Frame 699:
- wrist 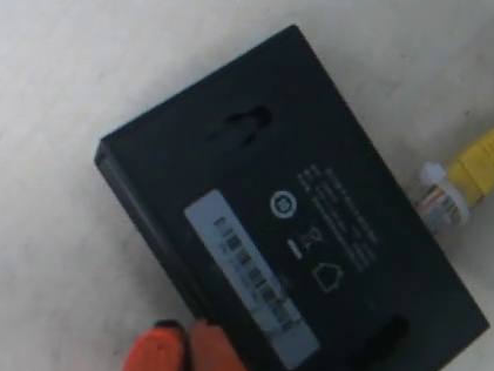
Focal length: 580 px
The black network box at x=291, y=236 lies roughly 3.3 cm from the fingertips.
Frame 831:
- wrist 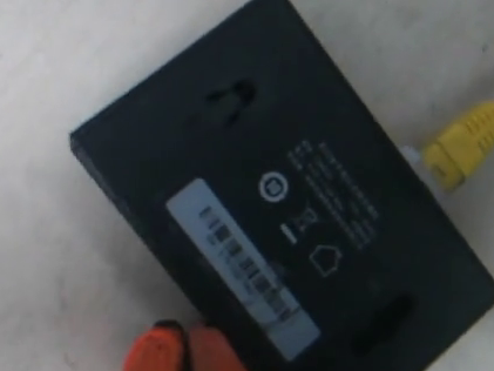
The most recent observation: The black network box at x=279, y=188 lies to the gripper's right.
